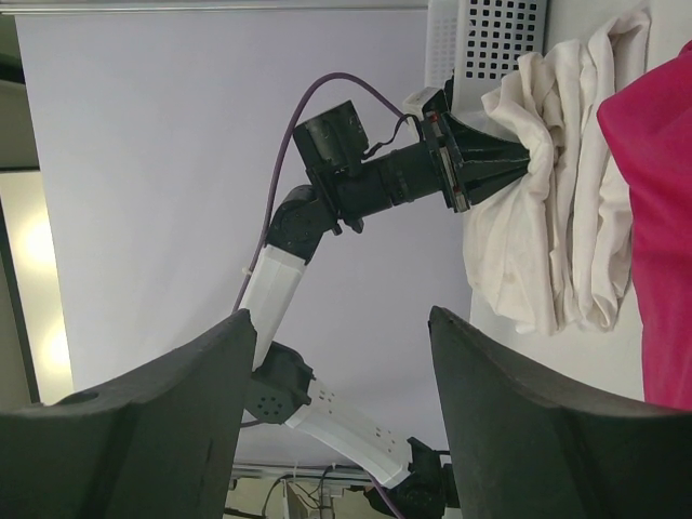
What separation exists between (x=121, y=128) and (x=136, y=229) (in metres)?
0.207

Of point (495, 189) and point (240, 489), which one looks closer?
point (495, 189)

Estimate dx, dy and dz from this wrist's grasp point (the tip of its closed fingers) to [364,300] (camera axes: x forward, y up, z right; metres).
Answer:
(0.758, -0.057, 0.040)

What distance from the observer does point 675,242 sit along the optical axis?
219 millimetres

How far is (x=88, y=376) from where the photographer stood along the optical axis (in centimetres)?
99.1

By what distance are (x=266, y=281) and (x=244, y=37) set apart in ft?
1.790

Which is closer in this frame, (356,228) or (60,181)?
(356,228)

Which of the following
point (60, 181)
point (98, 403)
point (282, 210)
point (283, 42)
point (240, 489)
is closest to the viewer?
point (98, 403)

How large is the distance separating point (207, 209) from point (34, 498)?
877mm

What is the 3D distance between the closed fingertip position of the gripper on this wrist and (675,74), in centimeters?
21.0

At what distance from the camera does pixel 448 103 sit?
0.504 meters

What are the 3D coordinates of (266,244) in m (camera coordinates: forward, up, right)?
(0.484, 0.023, -0.092)

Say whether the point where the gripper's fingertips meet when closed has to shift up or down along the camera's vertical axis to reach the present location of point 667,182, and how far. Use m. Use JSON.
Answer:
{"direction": "up", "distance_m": 0.060}

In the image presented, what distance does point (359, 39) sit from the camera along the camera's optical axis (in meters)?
0.779

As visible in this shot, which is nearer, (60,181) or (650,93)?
(650,93)

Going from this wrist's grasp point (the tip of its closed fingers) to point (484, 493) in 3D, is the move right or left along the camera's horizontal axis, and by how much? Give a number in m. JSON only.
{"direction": "right", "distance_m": 0.032}

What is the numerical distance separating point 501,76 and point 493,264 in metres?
0.220

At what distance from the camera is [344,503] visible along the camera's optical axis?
0.993 m

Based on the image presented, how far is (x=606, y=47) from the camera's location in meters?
0.289

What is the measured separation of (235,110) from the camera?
82.3cm

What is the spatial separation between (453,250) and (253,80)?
51.8 centimetres

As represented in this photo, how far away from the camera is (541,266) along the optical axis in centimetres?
35.3

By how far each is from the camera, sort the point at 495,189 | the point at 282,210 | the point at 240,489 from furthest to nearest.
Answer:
the point at 240,489 → the point at 282,210 → the point at 495,189

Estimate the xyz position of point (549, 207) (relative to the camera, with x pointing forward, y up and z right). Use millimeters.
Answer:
(346, 48, 167)

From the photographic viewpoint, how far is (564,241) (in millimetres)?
344

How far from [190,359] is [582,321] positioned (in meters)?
0.366

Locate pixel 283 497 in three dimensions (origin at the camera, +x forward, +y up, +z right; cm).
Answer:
(97.4, -54.1, -14.7)
